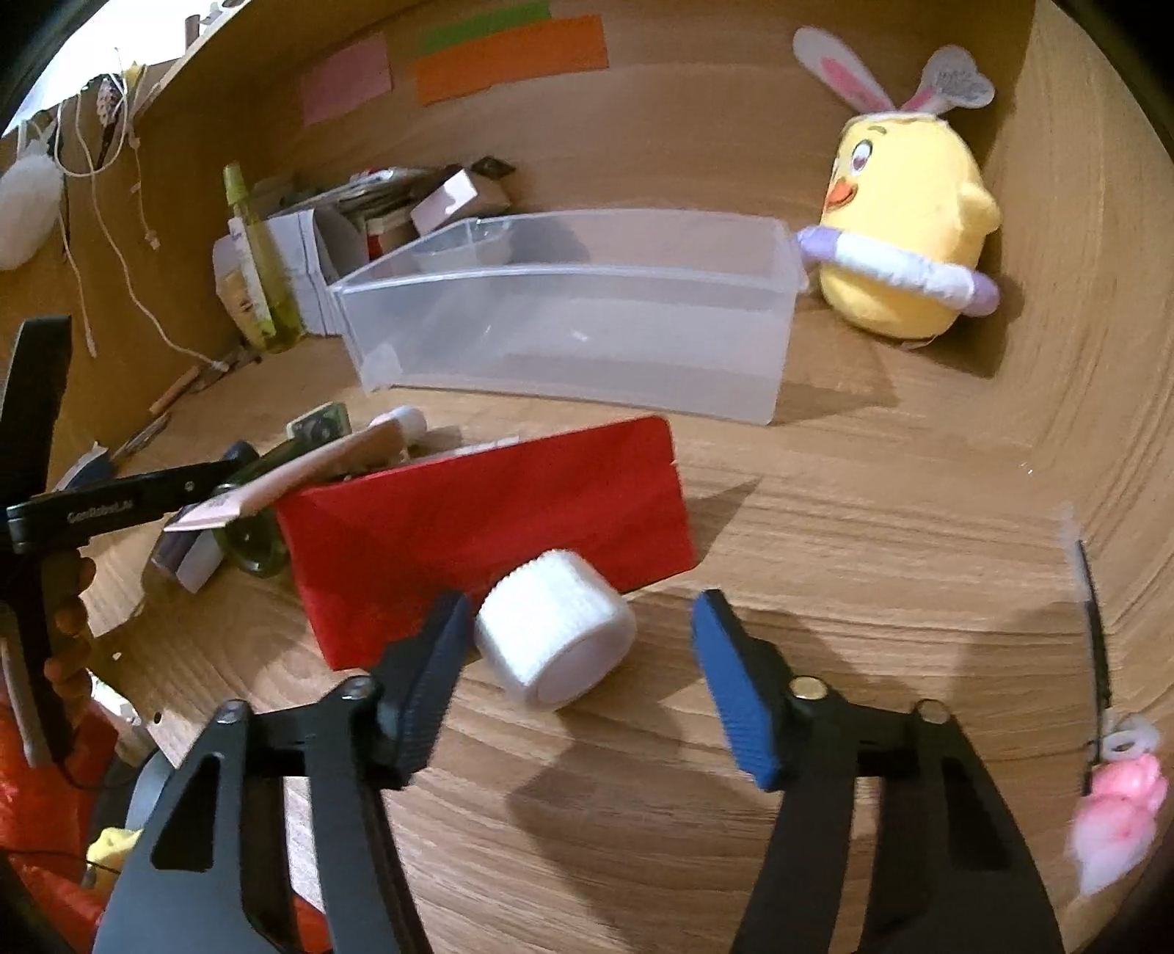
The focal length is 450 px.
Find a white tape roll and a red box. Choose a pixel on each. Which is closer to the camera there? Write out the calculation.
White tape roll: pixel (555, 635), depth ~ 9.8 cm
Red box: pixel (485, 529), depth ~ 13.1 cm
Compare the depths: 9.8 < 13.1
Closer: white tape roll
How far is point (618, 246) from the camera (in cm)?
30.7
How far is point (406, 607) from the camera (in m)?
0.122
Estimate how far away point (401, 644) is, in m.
0.085
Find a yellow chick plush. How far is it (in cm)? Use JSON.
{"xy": [903, 243], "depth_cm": 18.7}
